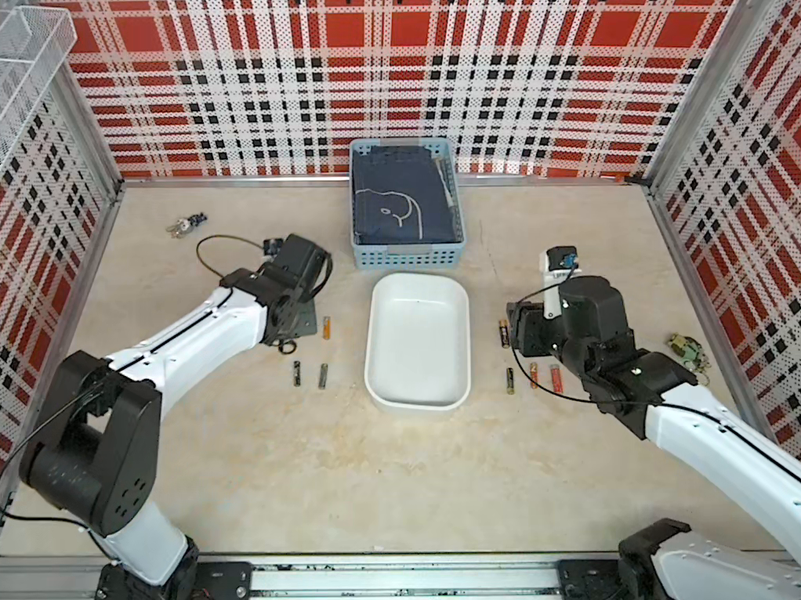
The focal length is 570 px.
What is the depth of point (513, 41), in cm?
103.6
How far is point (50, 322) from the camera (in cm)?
105.0
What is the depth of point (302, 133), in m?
1.208
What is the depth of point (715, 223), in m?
1.088
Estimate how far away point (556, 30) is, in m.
1.019
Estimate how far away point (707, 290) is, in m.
1.110
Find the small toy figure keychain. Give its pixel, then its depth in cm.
(177, 229), 113.0 cm
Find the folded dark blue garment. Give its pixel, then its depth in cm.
(402, 193), 109.7 cm
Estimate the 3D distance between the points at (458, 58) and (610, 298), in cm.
60.8
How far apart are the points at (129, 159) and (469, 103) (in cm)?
73.5
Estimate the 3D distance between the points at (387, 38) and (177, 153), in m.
0.526
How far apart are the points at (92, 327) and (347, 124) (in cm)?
62.6
